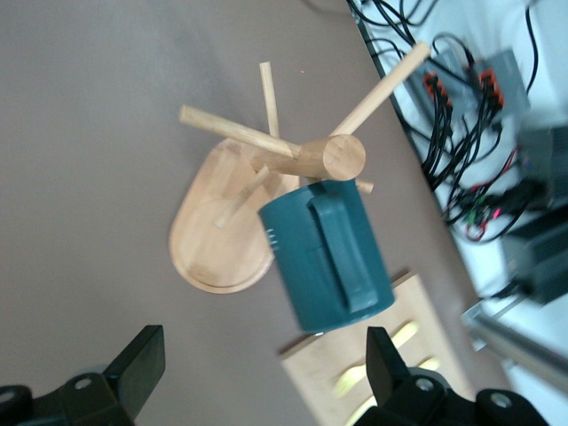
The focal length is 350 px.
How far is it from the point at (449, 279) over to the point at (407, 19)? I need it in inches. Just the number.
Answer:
15.7
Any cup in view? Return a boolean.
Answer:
true
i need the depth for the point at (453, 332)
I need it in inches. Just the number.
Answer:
22.4
